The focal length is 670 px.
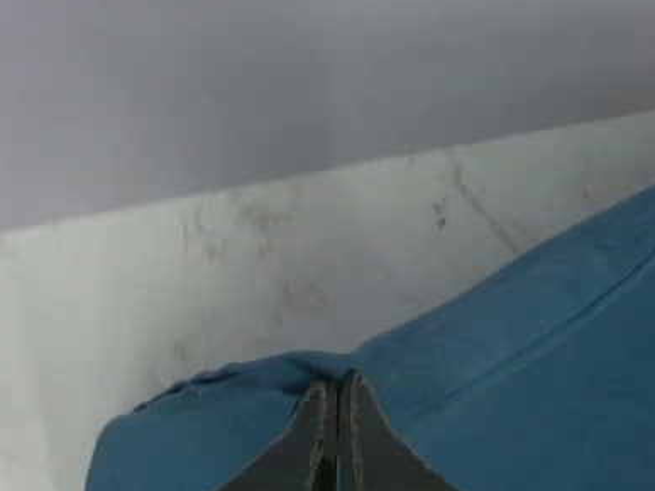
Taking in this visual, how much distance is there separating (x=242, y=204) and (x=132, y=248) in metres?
0.087

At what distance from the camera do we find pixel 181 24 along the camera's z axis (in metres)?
0.337

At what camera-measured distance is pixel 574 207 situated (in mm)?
540

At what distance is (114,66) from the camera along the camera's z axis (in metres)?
0.352

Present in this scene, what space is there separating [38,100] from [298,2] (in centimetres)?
14.6

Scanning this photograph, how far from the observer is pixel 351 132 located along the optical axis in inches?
19.01

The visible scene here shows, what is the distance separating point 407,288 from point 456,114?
0.134m

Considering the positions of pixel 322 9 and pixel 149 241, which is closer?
pixel 322 9

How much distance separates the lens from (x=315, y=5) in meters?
0.351

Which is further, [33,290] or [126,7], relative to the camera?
[33,290]

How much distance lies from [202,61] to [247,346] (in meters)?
0.197

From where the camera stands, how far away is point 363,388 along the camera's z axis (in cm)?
12.9

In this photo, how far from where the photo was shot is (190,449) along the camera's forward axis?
228 millimetres

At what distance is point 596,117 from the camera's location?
570mm

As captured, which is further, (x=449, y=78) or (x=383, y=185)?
(x=383, y=185)

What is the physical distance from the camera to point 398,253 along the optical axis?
507 millimetres

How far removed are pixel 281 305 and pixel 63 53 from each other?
0.223 meters

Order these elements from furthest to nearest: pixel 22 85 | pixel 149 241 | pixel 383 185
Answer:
pixel 383 185, pixel 149 241, pixel 22 85

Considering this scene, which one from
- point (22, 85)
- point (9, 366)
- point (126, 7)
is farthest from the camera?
point (9, 366)

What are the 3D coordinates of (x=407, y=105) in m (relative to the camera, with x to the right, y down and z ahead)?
(0.055, -0.096, 0.470)

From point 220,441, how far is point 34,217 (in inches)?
12.29

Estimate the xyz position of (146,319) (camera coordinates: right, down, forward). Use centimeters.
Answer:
(-12.7, 5.2, 46.6)

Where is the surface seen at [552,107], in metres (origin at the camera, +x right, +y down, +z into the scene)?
(0.178, -0.108, 0.530)
